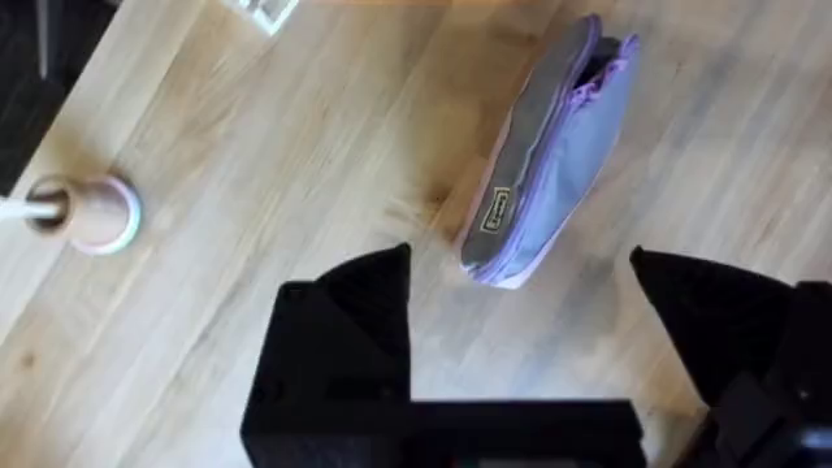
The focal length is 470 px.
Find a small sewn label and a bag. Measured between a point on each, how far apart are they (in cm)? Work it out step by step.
Small sewn label: pixel (492, 220), depth ~ 38.0 cm
Bag: pixel (559, 135), depth ~ 35.3 cm
Offset across the image ~ 7.7 cm
Depth offset = 38.0 - 35.3 = 2.7 cm
Total distance = sqrt(offset across the image**2 + depth offset**2) = sqrt(7.7**2 + 2.7**2) = 8.2 cm
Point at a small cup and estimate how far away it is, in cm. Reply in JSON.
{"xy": [99, 219], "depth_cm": 44.8}
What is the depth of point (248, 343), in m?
0.466
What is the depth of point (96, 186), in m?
0.464
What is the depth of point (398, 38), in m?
0.465
